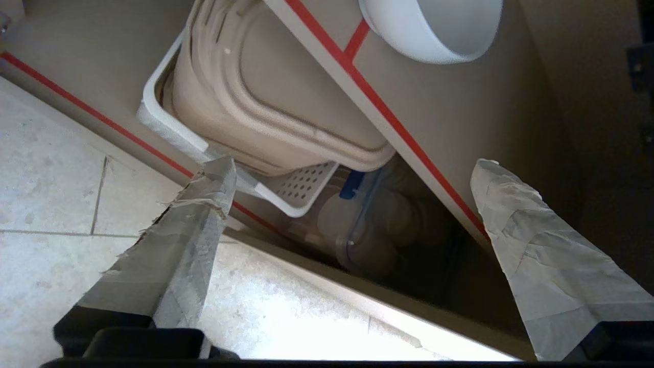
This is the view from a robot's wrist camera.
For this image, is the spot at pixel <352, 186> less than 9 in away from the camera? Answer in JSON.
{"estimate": false}
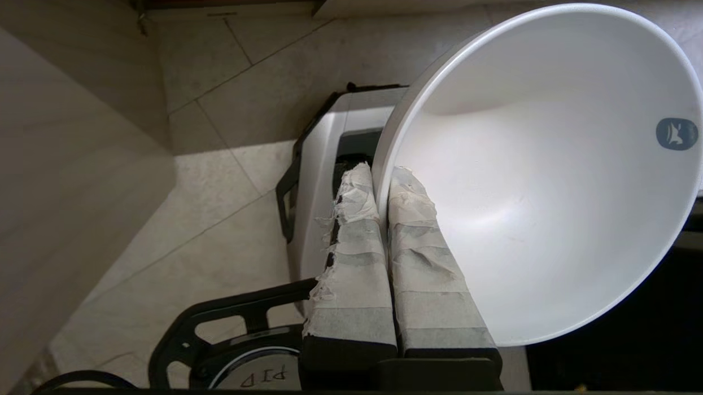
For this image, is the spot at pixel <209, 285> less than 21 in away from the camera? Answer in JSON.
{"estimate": false}
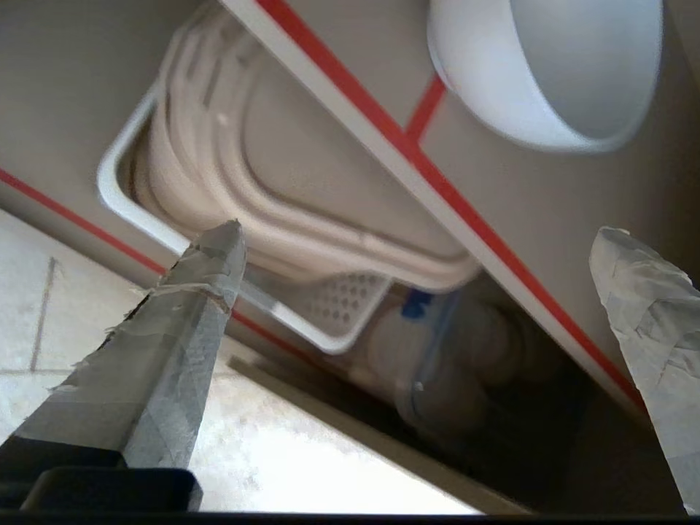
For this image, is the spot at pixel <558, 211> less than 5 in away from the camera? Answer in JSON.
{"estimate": false}
